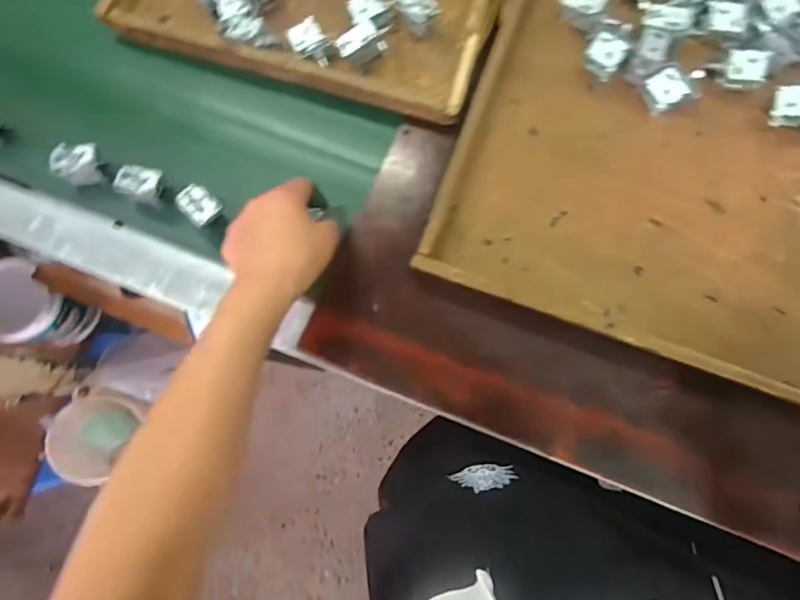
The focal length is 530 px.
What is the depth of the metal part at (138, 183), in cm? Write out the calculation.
Endpoints: (113, 179), (164, 191)
True size ≈ 5.2 cm
Size in pixels = √((164 - 113)² + (191 - 179)²) = 52 px
Distance from the camera = focal length · true size / size in pixels = 530 · 5.2 / 52 = 53.0 cm
